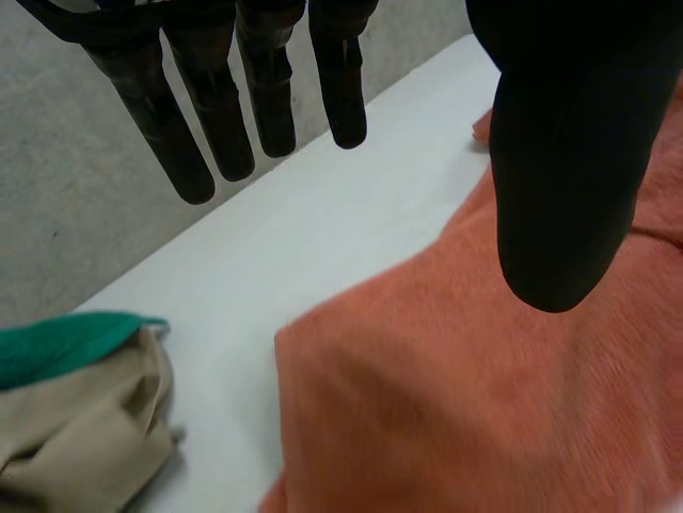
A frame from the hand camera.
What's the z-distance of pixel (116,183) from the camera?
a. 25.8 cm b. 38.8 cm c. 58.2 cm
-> c
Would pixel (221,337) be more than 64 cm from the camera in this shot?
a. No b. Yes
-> a
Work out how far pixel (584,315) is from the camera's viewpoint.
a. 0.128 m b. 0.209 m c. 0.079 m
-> b
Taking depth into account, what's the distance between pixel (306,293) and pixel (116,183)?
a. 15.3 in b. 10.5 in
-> a
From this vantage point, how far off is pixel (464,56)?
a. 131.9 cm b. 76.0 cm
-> b
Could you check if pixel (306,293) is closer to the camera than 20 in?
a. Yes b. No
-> a
